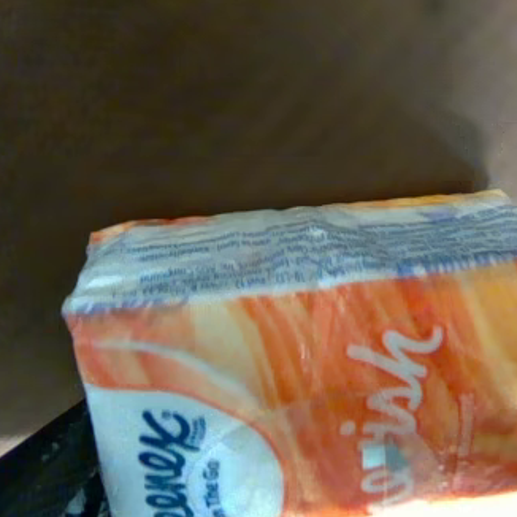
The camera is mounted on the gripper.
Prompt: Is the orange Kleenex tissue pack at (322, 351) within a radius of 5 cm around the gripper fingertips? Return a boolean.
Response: True

